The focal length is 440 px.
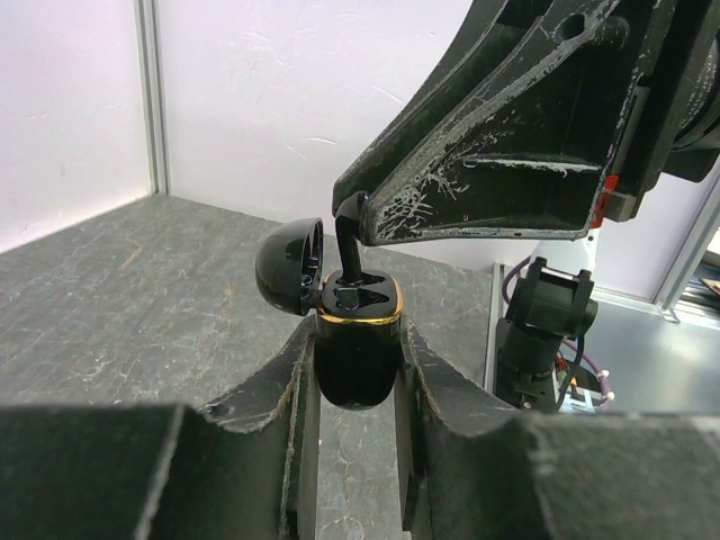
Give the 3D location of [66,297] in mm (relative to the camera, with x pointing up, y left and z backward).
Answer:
(-33, 389, -566)

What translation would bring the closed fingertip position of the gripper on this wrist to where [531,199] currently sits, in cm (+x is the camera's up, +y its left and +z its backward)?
(4.3, -5.8, -0.1)

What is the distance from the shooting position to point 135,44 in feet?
2.664

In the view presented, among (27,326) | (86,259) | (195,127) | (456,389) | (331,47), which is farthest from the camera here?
(195,127)

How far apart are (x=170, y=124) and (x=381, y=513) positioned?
2.768 ft

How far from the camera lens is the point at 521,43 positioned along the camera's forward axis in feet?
0.424

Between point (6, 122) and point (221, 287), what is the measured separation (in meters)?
0.395

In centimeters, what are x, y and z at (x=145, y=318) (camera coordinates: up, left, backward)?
(-5.9, 27.8, -55.1)

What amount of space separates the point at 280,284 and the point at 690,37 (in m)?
0.141

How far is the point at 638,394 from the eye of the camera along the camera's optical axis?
54.7 centimetres

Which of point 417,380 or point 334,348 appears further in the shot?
point 334,348

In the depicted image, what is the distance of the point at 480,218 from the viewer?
0.145 meters

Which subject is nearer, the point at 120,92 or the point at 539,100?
the point at 539,100

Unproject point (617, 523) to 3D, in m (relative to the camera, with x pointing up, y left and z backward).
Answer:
(-0.017, -0.017, -0.029)

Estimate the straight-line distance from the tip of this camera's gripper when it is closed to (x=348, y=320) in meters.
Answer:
0.032

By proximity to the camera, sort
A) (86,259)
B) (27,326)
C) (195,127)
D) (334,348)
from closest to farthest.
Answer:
(334,348), (27,326), (86,259), (195,127)

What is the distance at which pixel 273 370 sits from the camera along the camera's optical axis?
9.9 cm

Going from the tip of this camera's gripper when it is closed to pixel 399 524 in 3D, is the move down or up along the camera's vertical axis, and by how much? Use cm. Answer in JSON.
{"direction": "down", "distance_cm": 19.0}

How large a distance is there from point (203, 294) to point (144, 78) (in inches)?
20.07

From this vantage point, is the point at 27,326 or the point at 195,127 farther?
the point at 195,127

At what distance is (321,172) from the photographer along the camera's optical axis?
2.782 feet

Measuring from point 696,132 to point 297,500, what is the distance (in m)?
0.198

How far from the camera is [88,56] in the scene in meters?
0.727

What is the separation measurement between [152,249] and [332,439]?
46.5cm

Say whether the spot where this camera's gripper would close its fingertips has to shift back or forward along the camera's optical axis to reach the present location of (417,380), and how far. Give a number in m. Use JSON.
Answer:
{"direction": "back", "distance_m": 0.056}

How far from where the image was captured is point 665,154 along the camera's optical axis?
0.474 feet

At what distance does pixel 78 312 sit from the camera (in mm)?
544
